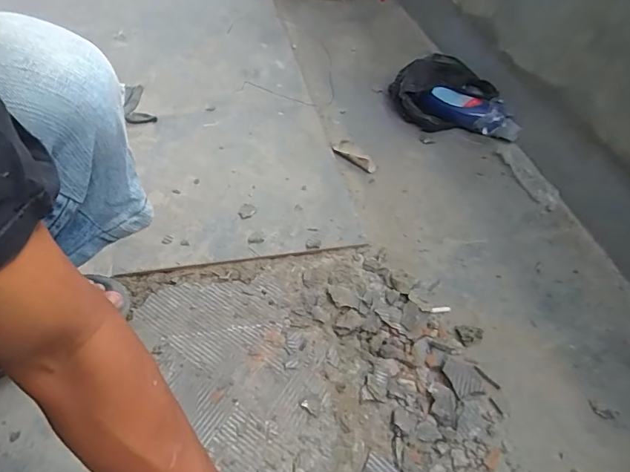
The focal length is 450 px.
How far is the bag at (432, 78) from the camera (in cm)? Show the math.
Edges: (401, 117), (471, 70)
Real size ≈ 18.3 cm
Size in pixels = √((471 - 401)² + (117 - 70)²) = 84 px
Distance from the camera = focal length · real size / size in pixels = 450 · 18.3 / 84 = 98.0 cm
